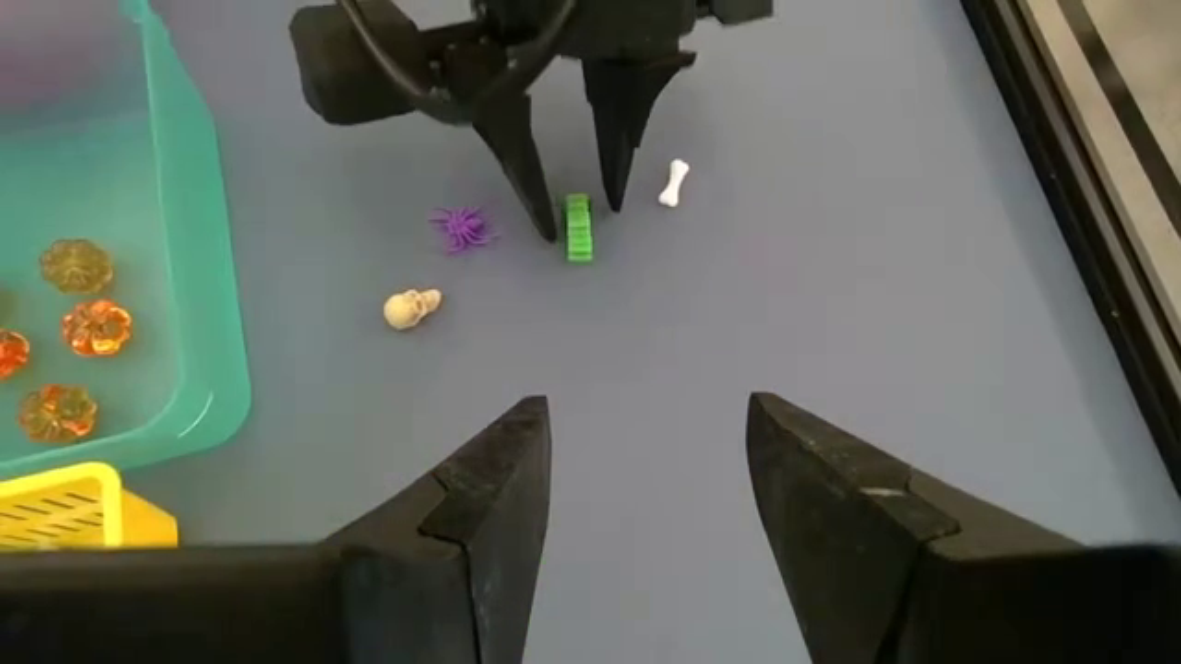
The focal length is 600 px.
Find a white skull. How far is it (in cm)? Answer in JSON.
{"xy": [408, 307], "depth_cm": 25.7}
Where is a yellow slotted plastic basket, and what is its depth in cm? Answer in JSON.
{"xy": [67, 506], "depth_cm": 19.8}
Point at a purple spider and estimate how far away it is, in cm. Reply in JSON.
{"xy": [462, 222], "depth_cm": 28.1}
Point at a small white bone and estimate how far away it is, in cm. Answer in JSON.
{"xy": [678, 168], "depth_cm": 29.3}
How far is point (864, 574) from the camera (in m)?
0.069
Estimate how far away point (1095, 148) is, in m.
0.312
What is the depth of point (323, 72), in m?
0.189
